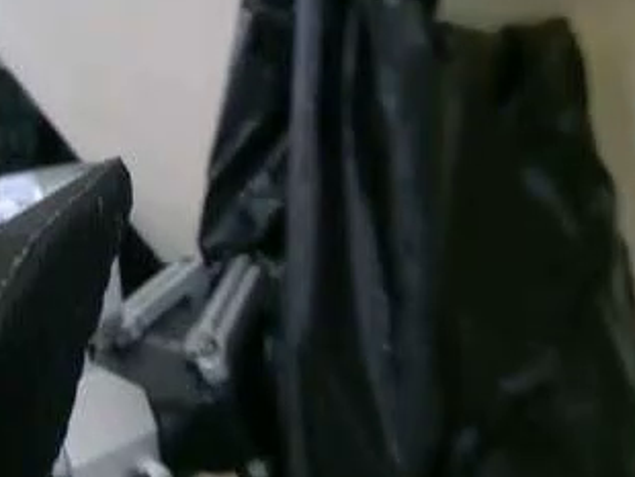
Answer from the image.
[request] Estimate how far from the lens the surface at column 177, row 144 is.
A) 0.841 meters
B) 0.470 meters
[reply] A
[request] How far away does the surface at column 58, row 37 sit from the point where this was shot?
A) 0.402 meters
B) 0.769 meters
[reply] B
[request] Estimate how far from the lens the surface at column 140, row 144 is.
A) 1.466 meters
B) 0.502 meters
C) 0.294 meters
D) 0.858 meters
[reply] D
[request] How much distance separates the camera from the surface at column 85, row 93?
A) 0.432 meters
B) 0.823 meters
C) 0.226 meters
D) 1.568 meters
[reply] B
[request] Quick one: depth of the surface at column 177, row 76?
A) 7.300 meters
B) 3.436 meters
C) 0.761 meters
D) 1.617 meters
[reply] C
